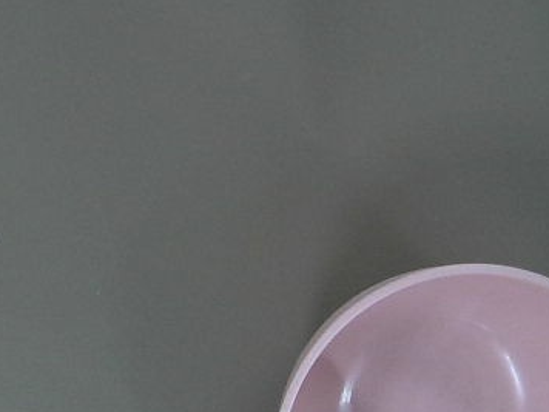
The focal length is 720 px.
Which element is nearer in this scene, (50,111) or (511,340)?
(50,111)

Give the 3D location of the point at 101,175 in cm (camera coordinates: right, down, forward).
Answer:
(-6.8, -1.2, 27.6)

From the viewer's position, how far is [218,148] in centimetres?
28.2

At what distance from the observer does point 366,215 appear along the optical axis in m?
0.29

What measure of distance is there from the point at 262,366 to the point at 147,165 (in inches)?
3.63

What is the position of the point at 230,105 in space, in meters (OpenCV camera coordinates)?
(-0.017, -0.040, 0.281)

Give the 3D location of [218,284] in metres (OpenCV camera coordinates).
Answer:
(-0.022, 0.031, 0.285)

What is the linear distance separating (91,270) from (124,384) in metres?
0.05

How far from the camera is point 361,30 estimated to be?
0.29 m

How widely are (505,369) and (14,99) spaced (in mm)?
221

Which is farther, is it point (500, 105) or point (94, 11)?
point (500, 105)

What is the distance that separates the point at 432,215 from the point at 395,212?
1.5cm

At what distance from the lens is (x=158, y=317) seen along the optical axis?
0.928ft

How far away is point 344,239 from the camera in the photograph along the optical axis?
29.2cm

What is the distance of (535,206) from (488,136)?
0.114 ft

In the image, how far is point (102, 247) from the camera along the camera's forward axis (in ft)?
0.91

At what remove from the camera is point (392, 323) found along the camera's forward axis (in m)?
0.29

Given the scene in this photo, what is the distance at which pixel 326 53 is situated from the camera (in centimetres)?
28.5

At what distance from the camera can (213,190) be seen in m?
0.28

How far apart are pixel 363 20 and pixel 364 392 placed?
0.487 ft
